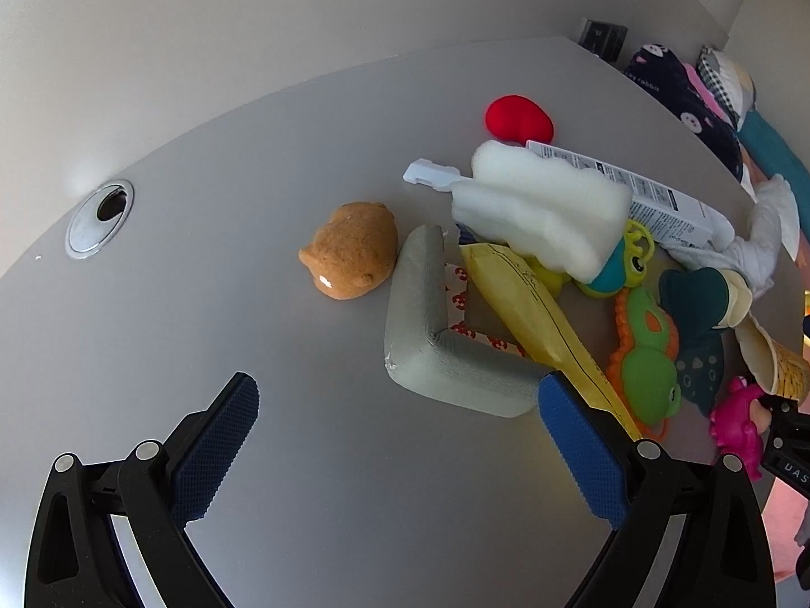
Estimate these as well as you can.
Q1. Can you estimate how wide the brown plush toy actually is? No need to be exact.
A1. I'd put it at 40 mm.

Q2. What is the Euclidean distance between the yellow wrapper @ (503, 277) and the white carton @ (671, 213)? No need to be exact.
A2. Best guess: 137 mm.

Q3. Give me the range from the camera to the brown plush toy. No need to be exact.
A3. Estimated at 132 mm.

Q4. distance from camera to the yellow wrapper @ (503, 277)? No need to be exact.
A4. Depth: 127 mm.

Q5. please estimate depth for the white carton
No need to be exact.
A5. It's roughly 160 mm from the lens.

